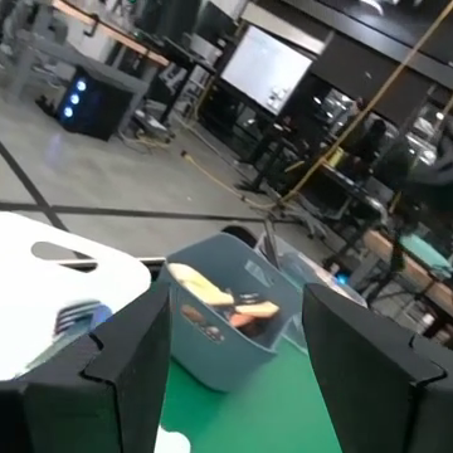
Q1. In this wrist-cam shot, should you move up or down to point straight at the grey-blue bin at <223, 357>?
A1. Go down to aim at the grey-blue bin at <223, 357>.

Q2. How far ahead, along the approach direction, is the grey-blue bin at <223, 357> from the gripper fingers?
A2. Roughly 21 centimetres.

